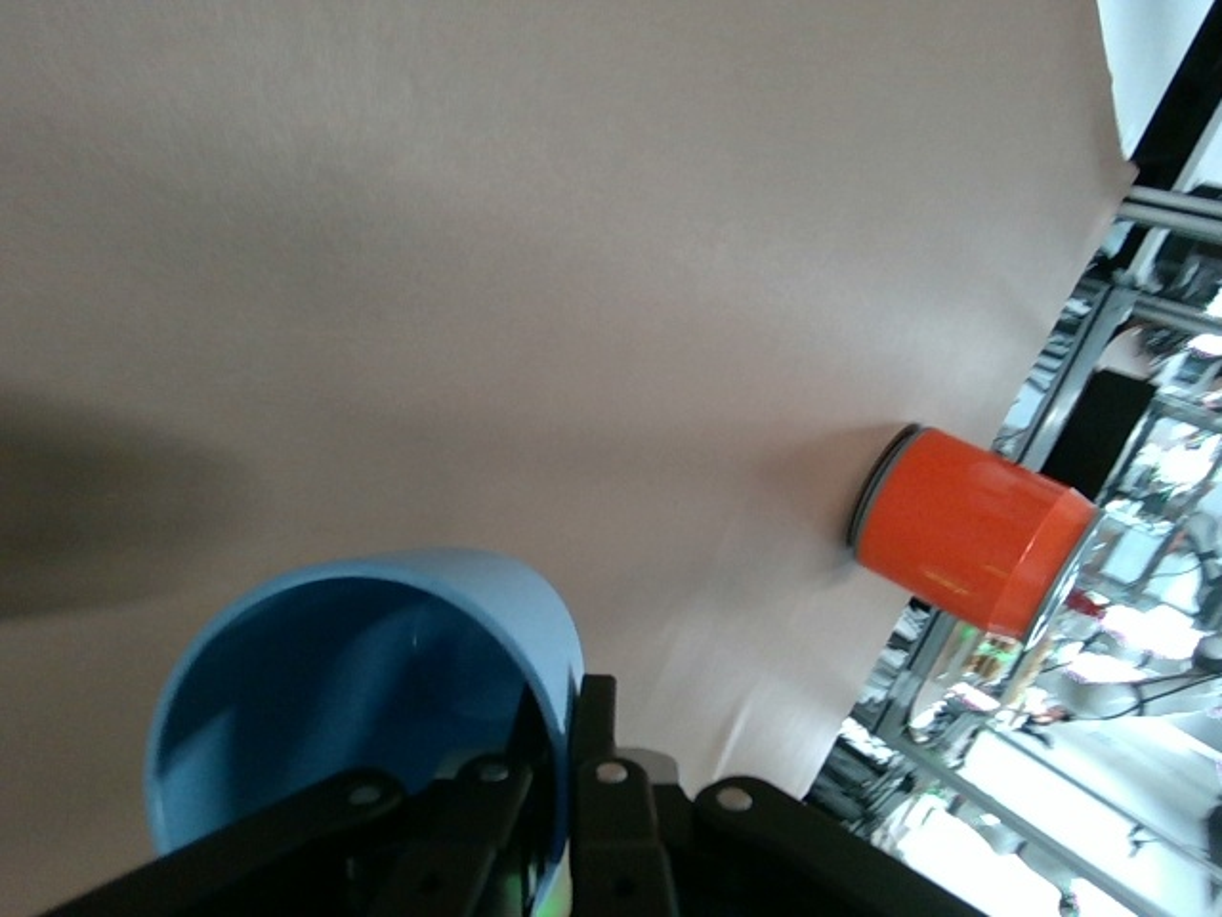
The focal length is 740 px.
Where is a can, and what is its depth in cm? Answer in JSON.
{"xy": [970, 532], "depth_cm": 75.6}
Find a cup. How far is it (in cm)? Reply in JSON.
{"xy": [380, 669], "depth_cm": 20.6}
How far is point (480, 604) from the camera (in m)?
0.14
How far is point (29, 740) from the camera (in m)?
0.26
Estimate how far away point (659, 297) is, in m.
0.41
